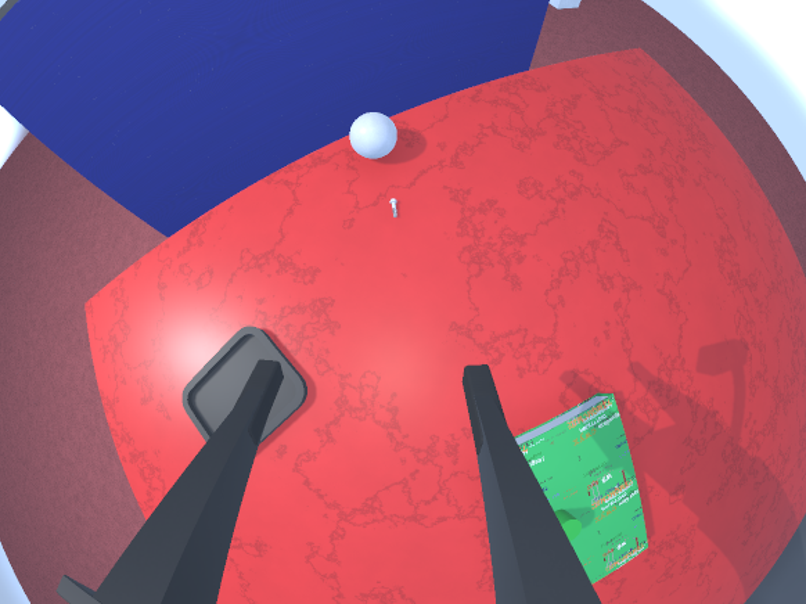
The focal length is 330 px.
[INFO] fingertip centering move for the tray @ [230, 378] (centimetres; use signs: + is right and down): [-16.0, +14.1]
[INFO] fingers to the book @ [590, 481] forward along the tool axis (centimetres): 3.9
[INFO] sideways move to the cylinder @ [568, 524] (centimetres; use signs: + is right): +15.0
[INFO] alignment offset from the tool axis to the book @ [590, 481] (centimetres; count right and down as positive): [+18.4, +18.6]
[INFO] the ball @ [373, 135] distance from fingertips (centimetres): 27.5
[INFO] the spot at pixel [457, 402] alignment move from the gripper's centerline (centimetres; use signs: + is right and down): [+6.3, +14.6]
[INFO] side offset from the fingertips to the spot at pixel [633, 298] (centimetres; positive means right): +27.0
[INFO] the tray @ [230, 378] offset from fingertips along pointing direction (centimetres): 13.3
